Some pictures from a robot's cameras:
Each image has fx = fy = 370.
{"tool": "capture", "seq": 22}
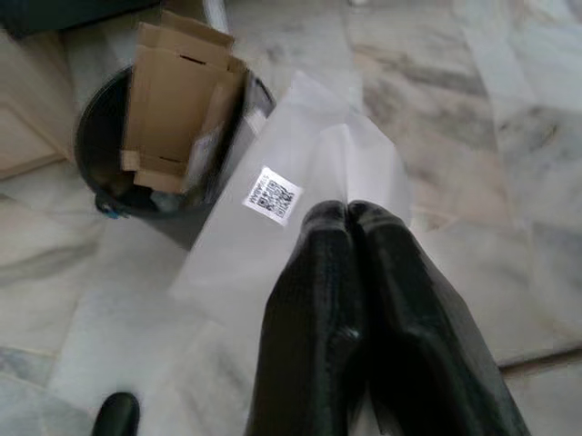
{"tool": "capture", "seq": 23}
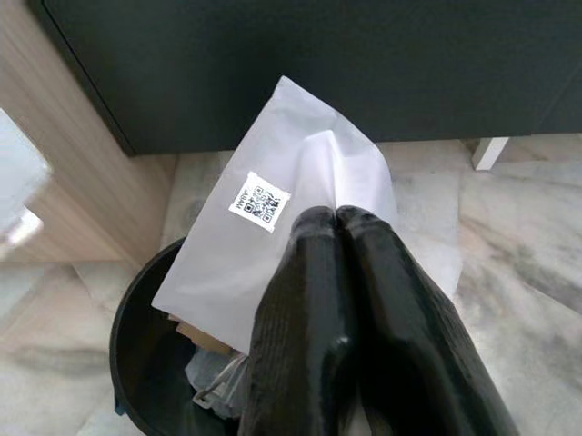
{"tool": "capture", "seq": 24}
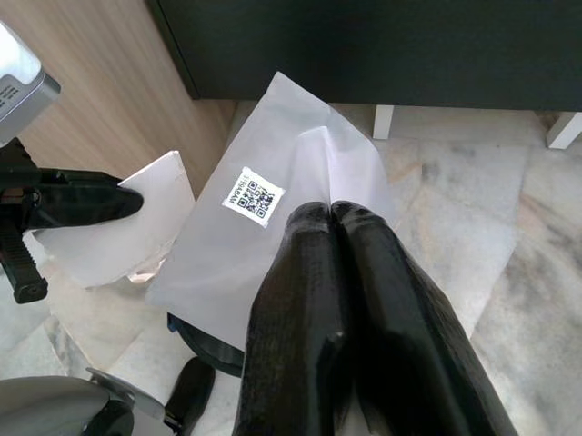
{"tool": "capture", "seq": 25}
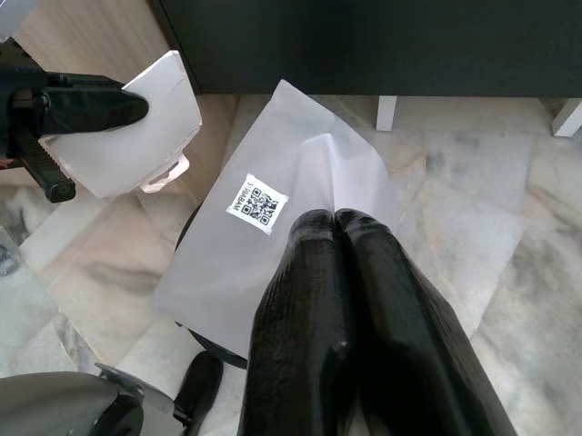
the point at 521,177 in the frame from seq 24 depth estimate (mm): 825
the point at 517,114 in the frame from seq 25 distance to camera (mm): 876
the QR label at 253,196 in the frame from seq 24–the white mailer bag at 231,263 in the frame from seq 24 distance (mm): 23
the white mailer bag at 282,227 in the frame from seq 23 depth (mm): 115
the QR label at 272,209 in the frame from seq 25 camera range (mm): 128
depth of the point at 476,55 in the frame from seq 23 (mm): 534
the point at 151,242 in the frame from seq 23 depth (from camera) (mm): 824
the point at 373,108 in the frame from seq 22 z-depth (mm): 886
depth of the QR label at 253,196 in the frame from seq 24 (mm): 123
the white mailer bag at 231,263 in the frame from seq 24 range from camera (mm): 116
